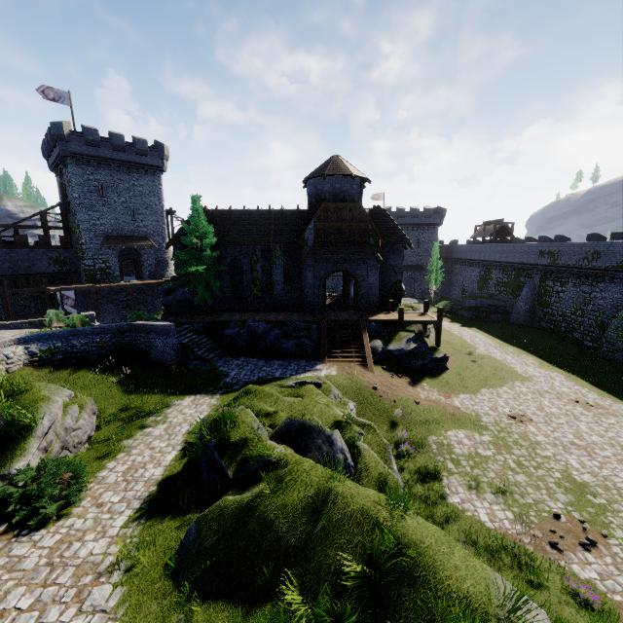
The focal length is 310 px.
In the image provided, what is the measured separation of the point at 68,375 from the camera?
1848 centimetres

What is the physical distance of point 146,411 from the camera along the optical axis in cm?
1461

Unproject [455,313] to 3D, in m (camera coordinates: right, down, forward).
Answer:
(21.23, 0.36, 46.06)

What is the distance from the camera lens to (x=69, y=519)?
812 cm

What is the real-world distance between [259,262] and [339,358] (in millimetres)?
12640

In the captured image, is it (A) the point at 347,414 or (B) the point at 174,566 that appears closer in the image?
(B) the point at 174,566

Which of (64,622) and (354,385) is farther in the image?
(354,385)

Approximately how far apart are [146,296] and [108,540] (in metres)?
38.2

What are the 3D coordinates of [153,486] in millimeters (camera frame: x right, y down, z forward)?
(-4757, 5254, 9367)

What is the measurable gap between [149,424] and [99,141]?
36358 mm

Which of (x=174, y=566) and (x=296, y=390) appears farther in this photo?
(x=296, y=390)

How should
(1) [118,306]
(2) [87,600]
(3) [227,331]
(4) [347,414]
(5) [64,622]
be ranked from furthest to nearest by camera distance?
(1) [118,306], (3) [227,331], (4) [347,414], (2) [87,600], (5) [64,622]

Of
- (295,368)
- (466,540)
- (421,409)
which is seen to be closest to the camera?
(466,540)

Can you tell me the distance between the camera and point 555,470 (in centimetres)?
1354

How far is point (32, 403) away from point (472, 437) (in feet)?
61.1

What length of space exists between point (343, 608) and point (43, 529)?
25.1 ft

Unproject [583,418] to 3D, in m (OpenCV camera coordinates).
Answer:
(15.42, 6.04, 17.66)

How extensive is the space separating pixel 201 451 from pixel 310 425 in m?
3.76

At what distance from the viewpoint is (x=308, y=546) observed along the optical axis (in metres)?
6.42

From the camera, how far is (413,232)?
59438 mm

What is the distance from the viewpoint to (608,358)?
2741cm

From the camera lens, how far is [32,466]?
8844 millimetres

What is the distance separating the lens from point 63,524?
7.96 meters
